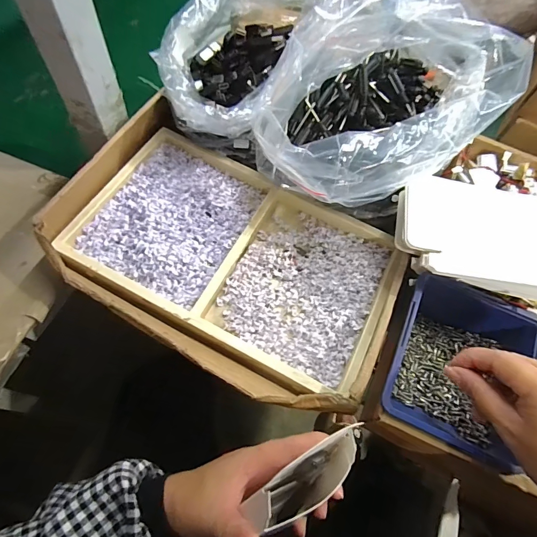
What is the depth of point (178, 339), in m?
0.349
